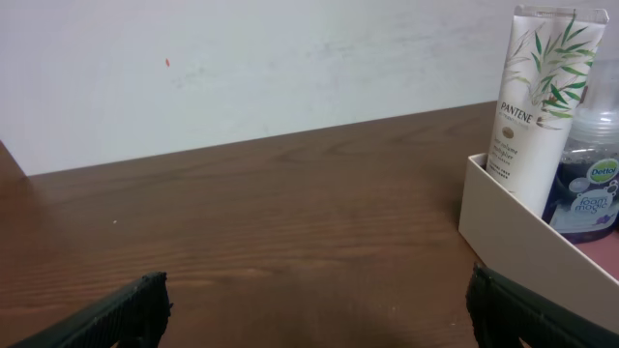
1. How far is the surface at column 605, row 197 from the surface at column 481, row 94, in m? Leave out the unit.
0.392
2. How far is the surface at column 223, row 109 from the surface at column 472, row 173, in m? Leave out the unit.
0.456
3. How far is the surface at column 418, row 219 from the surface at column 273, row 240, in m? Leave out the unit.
0.169
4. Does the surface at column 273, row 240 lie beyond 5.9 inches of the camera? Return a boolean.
true
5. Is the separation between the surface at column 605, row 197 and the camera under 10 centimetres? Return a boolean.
false
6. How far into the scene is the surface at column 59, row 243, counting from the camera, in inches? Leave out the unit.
16.6
